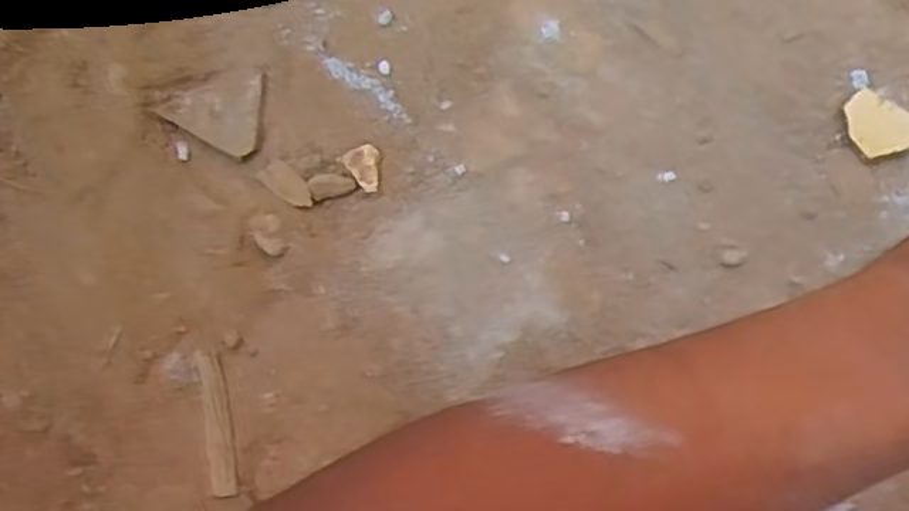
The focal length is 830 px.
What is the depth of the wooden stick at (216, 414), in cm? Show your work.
Endpoints: (209, 351), (225, 497)
Real size ≈ 6.7 cm
Size in pixels = √((225 - 209)² + (497 - 351)²) = 147 px
Distance = focal length × real size / size in pixels = 830 × 6.7 / 147 = 37.8 cm
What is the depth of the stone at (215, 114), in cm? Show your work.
Endpoints: (153, 110), (261, 110)
Real size ≈ 5.0 cm
Size in pixels = 261 - 153 = 108 px
Distance = focal length × real size / size in pixels = 830 × 5.0 / 108 = 38.4 cm
